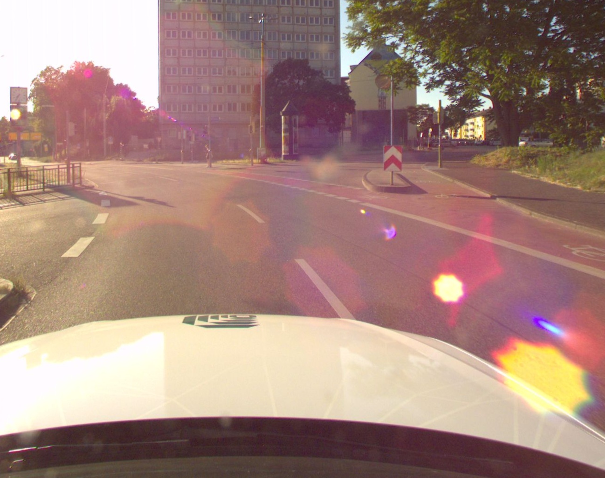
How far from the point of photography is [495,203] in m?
11.3

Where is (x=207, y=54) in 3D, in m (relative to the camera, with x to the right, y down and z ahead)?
(-13.99, -26.75, 62.46)

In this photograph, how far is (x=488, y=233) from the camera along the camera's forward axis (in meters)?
8.14

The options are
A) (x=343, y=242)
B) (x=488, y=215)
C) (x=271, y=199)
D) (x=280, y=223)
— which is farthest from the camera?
(x=271, y=199)

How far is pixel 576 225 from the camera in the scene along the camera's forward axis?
8473mm

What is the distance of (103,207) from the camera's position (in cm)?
1134

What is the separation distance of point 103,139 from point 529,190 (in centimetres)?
6071

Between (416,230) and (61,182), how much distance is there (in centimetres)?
1676

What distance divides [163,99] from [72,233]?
59.0 m

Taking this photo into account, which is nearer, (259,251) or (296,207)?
(259,251)

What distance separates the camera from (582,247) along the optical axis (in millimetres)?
7217

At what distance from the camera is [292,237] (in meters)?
7.62

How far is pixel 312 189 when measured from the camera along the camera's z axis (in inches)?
583

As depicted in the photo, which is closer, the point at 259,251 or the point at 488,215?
the point at 259,251

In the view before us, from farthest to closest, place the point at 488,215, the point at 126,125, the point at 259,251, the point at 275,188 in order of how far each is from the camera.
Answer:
the point at 126,125 > the point at 275,188 > the point at 488,215 > the point at 259,251

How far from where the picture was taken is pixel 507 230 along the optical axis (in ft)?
27.2

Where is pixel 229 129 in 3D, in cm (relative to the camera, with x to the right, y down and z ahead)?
(-1109, -1601, 6583)

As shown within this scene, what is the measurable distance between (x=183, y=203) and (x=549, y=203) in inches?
328

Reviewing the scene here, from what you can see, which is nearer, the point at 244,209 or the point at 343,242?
the point at 343,242

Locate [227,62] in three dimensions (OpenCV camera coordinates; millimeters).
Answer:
(-11101, -25795, 63650)

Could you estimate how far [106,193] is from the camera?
1473cm

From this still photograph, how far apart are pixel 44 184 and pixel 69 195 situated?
5.28 metres

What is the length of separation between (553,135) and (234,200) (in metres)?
19.6
